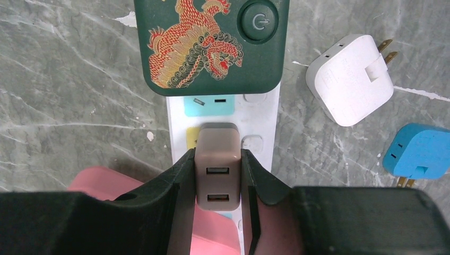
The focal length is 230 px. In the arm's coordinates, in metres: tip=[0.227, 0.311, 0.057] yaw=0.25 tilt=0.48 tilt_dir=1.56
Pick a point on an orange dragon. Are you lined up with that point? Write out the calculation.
Orange dragon: at (192, 47)
Spot straight below the gripper: (220, 155)
Gap right in the picture: about -0.012 m
Gap up in the picture: about 0.069 m
Picture right, in the arm's axes = (cos(yaw), sin(yaw)) = (cos(0.25), sin(0.25)) = (0.969, 0.247)
Picture up, in the arm's axes = (-sin(yaw), cos(yaw)) = (-0.247, 0.969)
Move = gap right * picture right + gap up * picture up = -0.012 * (0.969, 0.247) + 0.069 * (-0.247, 0.969) = (-0.029, 0.064) m
New position = tip + move = (0.227, 0.311) + (-0.029, 0.064) = (0.198, 0.375) m
Length of the move = sqrt((-0.029)^2 + 0.064^2) = 0.070 m
Lined up (within 0.02 m)? 0.070 >= 0.02, so no
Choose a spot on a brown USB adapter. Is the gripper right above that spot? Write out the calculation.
Brown USB adapter: at (217, 151)
Spot straight below the gripper: (220, 155)
Gap right in the picture: about -0.003 m
Gap up in the picture: about 0.014 m
Picture right, in the arm's axes = (cos(yaw), sin(yaw)) = (cos(0.25), sin(0.25)) = (0.969, 0.247)
Picture up, in the arm's axes = (-sin(yaw), cos(yaw)) = (-0.247, 0.969)
Move = gap right * picture right + gap up * picture up = -0.003 * (0.969, 0.247) + 0.014 * (-0.247, 0.969) = (-0.006, 0.013) m
New position = tip + move = (0.227, 0.311) + (-0.006, 0.013) = (0.221, 0.324) m
Length of the move = sqrt((-0.006)^2 + 0.013^2) = 0.014 m
Lined up (within 0.02 m)? 0.014 < 0.02, so yes
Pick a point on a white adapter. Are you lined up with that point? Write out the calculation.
White adapter: at (349, 82)
Spot straight below the gripper: (220, 155)
Gap right in the picture: about 0.106 m
Gap up in the picture: about 0.036 m
Picture right, in the arm's axes = (cos(yaw), sin(yaw)) = (cos(0.25), sin(0.25)) = (0.969, 0.247)
Picture up, in the arm's axes = (-sin(yaw), cos(yaw)) = (-0.247, 0.969)
Move = gap right * picture right + gap up * picture up = 0.106 * (0.969, 0.247) + 0.036 * (-0.247, 0.969) = (0.094, 0.061) m
New position = tip + move = (0.227, 0.311) + (0.094, 0.061) = (0.321, 0.372) m
Length of the move = sqrt(0.094^2 + 0.061^2) = 0.112 m
Lined up (within 0.02 m)? 0.112 >= 0.02, so no
